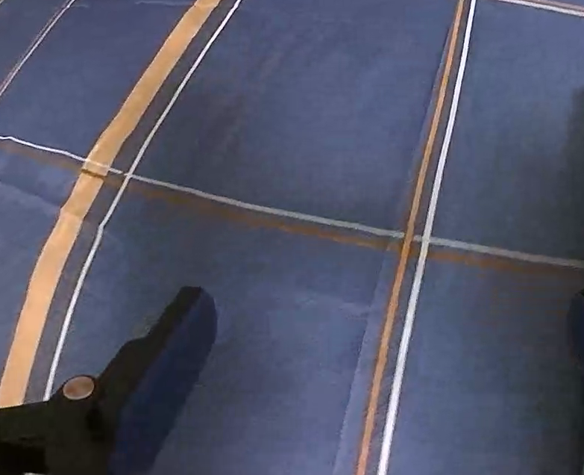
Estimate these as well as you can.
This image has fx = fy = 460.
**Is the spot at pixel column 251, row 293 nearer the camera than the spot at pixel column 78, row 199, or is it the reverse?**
the spot at pixel column 251, row 293

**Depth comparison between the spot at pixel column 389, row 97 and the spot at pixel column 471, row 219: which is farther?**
the spot at pixel column 389, row 97

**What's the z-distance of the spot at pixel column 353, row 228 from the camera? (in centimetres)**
25.4 cm

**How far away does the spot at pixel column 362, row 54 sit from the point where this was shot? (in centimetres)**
30.9 cm

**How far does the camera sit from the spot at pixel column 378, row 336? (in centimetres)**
22.6 cm

